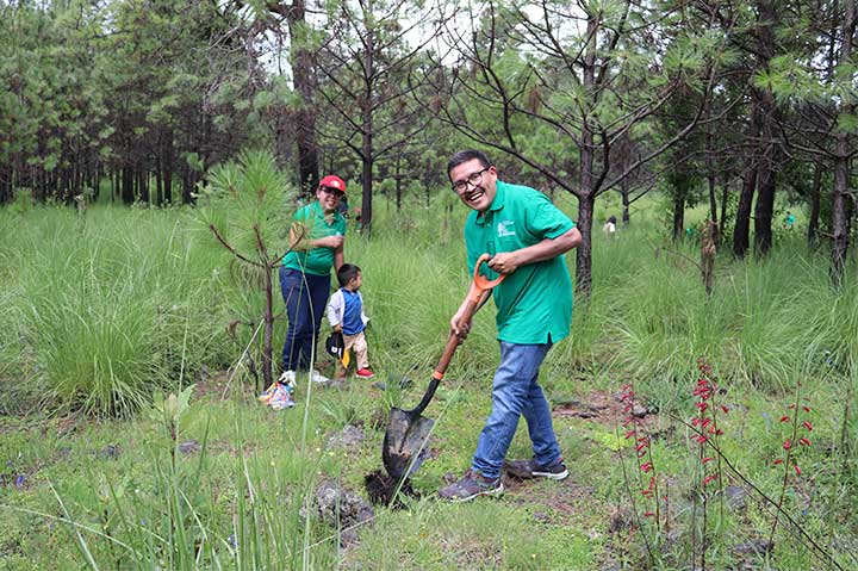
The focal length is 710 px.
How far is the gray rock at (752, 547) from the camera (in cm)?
259.8
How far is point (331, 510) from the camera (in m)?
2.789
